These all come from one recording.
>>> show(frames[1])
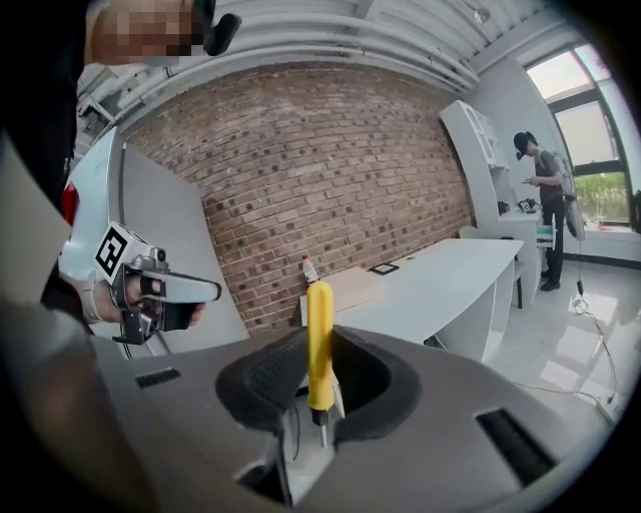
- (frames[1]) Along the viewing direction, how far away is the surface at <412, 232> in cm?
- 102.1 centimetres
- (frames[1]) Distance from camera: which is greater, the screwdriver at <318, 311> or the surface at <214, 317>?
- the surface at <214, 317>
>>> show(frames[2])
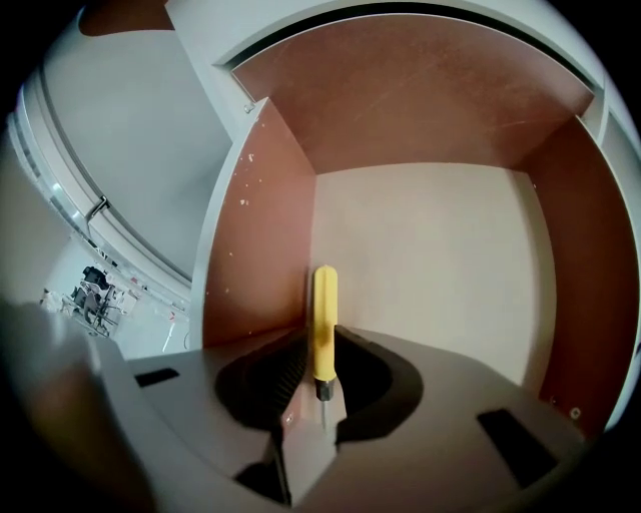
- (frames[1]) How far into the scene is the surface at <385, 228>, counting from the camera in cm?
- 97.4 centimetres
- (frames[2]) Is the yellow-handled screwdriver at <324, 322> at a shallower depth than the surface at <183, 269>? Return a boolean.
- true
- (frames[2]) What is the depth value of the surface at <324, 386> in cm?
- 10.5 centimetres
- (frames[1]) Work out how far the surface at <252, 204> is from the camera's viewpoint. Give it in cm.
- 80.4 centimetres
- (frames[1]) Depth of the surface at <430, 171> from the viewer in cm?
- 102.5 centimetres
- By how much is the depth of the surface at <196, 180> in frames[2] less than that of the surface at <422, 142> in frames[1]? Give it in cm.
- 63.1 centimetres
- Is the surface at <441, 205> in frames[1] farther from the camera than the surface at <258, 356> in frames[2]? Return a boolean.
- true
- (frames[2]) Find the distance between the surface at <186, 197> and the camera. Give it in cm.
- 34.2 centimetres
